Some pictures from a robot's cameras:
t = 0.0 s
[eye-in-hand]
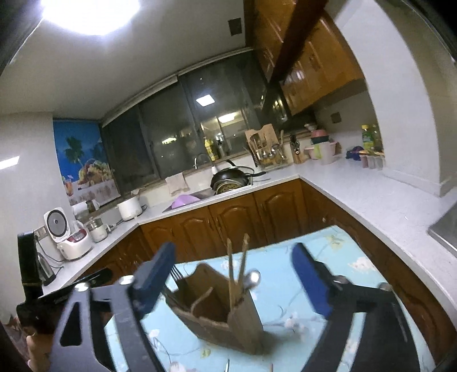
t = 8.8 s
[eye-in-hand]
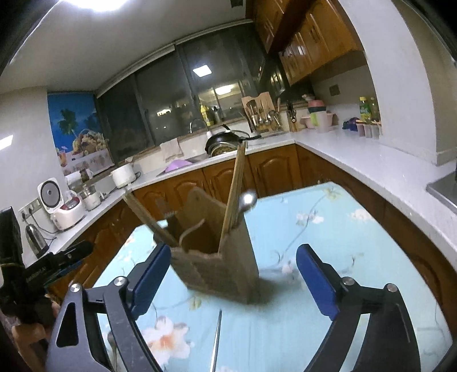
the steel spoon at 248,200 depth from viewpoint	24 centimeters
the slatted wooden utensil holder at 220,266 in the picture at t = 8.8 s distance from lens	22 centimeters
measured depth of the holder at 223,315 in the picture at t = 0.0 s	28 centimeters
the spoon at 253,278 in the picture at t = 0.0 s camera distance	24 centimeters
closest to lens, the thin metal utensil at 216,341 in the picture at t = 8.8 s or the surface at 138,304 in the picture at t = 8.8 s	the surface at 138,304 in the picture at t = 8.8 s
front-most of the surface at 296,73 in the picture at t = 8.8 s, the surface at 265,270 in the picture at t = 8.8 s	the surface at 265,270 in the picture at t = 8.8 s
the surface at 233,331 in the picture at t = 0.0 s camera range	20 centimeters
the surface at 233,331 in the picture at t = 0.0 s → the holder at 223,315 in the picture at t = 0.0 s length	8 centimeters
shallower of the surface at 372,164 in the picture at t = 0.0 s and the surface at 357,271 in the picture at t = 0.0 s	the surface at 357,271 in the picture at t = 0.0 s
